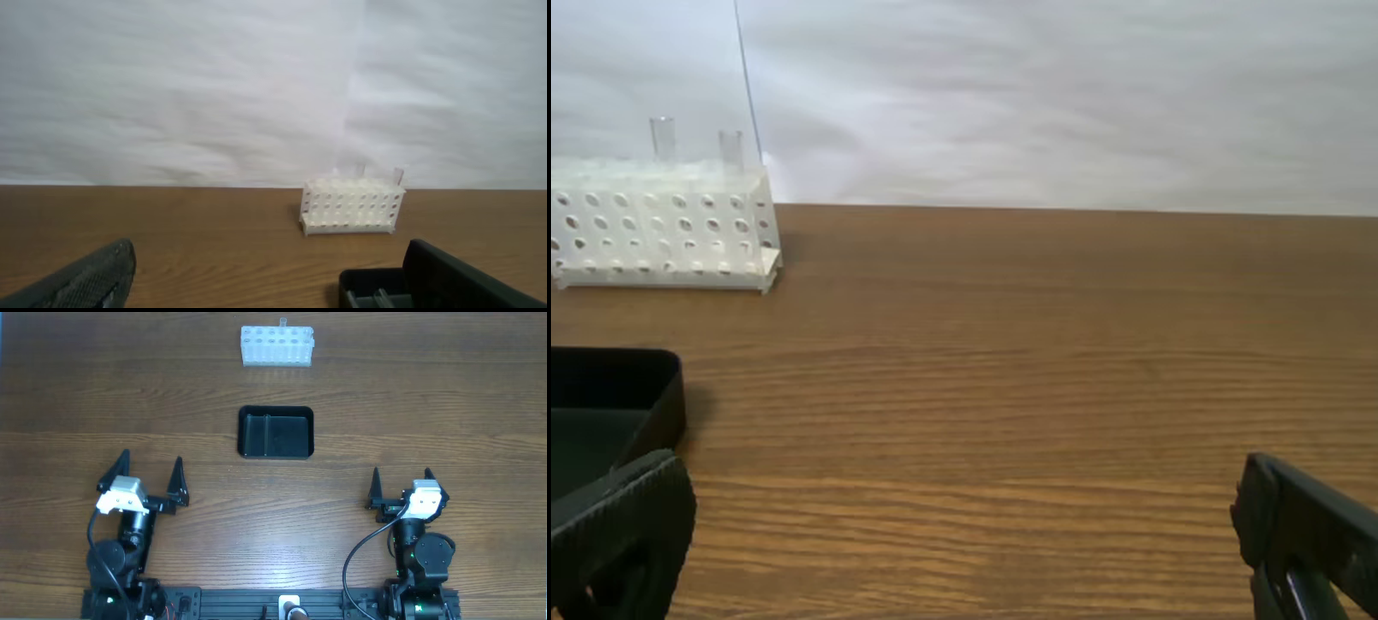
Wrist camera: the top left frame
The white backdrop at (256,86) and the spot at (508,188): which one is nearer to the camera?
white backdrop at (256,86)
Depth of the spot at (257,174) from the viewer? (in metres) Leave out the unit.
0.664
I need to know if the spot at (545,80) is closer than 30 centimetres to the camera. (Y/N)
N.
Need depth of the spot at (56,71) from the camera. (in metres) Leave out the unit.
0.539
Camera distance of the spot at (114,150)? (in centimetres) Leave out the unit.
60.7
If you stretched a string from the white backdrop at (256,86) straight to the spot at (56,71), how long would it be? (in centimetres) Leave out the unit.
39.5
